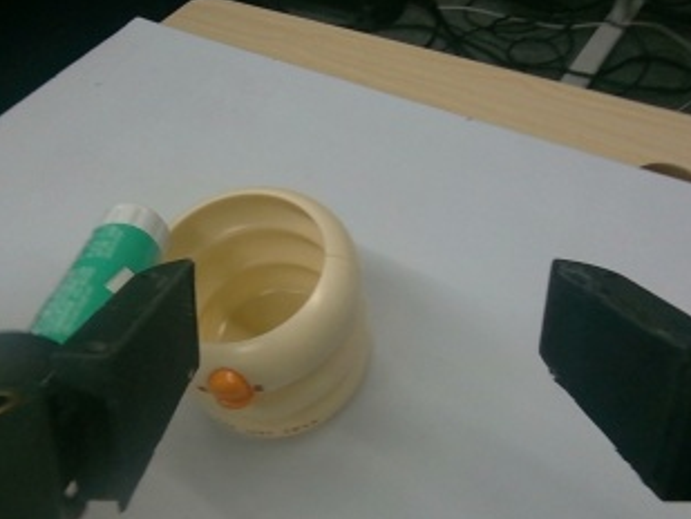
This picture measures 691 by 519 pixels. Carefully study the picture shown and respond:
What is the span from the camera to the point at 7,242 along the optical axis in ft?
1.191

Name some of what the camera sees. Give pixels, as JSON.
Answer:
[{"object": "cream holder", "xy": [285, 316]}]

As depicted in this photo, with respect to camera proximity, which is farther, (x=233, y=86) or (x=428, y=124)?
(x=233, y=86)

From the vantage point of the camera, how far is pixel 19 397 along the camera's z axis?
2.30 inches

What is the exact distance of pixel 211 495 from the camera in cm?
24.8

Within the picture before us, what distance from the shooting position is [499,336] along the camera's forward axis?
0.926 feet

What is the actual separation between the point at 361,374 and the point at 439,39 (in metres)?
1.506

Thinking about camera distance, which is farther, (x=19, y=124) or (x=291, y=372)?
(x=19, y=124)

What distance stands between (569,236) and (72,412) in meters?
0.312

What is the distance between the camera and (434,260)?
315mm

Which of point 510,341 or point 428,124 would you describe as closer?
point 510,341

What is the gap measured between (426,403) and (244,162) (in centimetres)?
23.2

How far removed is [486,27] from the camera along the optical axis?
154.2 cm

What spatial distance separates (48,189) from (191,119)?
0.434 feet

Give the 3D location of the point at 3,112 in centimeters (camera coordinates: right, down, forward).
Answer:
(-35.9, -15.4, 49.2)

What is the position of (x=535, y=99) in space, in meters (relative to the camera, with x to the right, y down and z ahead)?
(0.162, -0.136, 0.420)

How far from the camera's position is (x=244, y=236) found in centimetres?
25.8

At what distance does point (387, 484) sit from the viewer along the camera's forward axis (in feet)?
0.800
